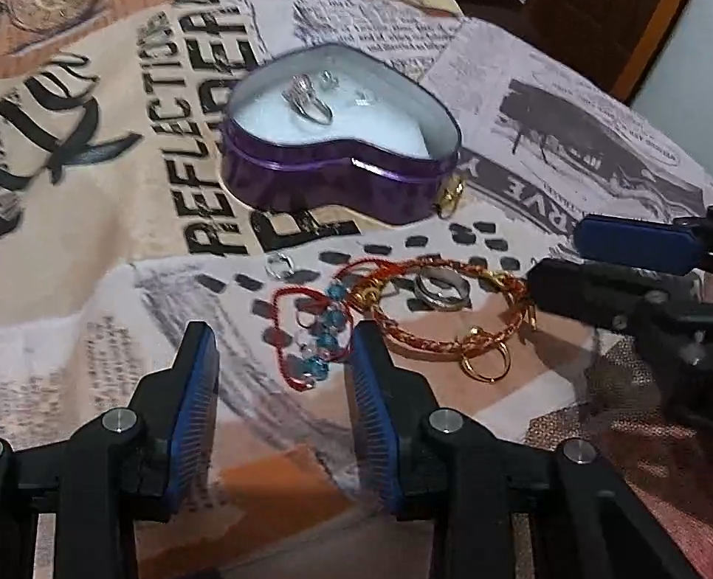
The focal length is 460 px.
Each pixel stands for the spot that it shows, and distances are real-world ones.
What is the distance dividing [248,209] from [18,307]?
0.101m

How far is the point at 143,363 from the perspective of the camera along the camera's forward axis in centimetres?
12.2

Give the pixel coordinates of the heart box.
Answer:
(335, 136)

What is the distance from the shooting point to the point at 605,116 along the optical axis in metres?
0.279

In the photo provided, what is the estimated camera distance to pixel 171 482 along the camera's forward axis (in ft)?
0.222

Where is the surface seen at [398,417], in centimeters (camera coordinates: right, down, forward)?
(0.9, 2.5, 8.8)

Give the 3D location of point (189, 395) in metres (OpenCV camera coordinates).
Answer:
(-0.033, 0.023, 0.087)

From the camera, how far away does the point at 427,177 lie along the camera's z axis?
174mm

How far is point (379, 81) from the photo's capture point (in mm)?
206

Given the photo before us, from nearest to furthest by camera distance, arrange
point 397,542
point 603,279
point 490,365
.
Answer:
point 397,542 < point 603,279 < point 490,365

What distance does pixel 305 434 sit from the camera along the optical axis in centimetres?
12.1

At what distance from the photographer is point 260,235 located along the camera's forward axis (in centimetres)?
16.9

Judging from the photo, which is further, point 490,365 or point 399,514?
point 490,365

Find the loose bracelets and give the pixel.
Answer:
[439, 313]

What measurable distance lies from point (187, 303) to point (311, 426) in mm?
55

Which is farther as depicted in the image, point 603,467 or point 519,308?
point 519,308

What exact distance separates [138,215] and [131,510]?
4.62 inches

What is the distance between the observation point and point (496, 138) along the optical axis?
237 mm

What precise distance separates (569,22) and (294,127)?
2.088 metres
